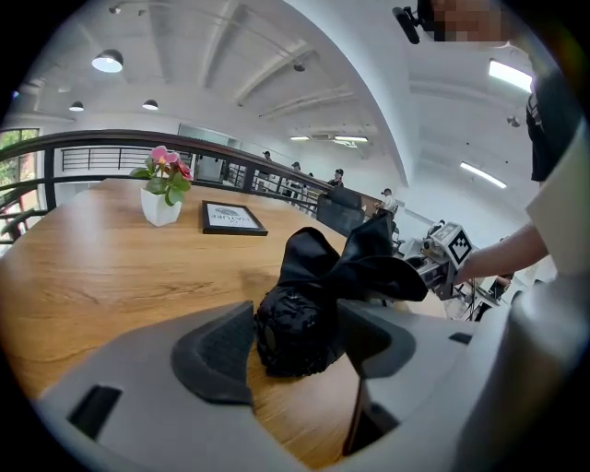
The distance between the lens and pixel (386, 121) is 131 cm.
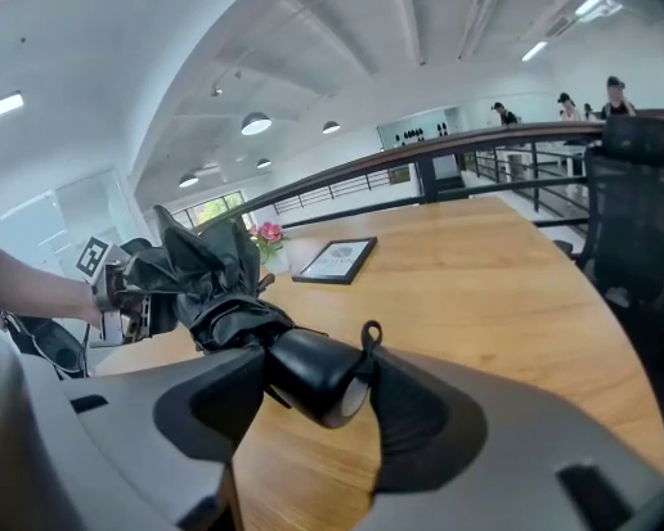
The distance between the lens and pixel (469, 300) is 25 cm.
